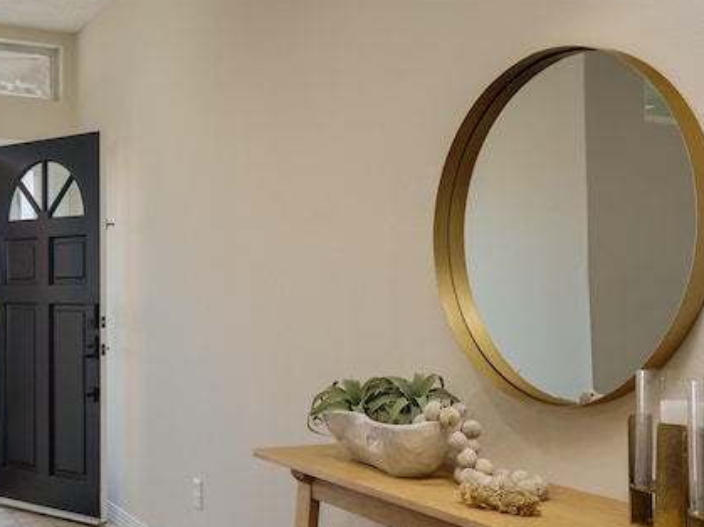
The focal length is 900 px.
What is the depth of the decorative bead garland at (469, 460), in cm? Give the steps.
Opposite edges: (424, 406), (538, 514)
True span ≈ 30.0 cm
Span in pixels = √((538 - 424)² + (514 - 406)²) = 157 px
Distance from the camera = focal length · true span / span in pixels = 900 · 30.0 / 157 = 172.0 cm
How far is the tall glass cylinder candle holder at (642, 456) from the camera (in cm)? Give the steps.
Opposite edges: (647, 369), (636, 523)
True span ≈ 26.5 cm
Span in pixels = √((647 - 636)² + (523 - 369)²) = 154 px
Distance from the camera = focal length · true span / span in pixels = 900 · 26.5 / 154 = 154.9 cm
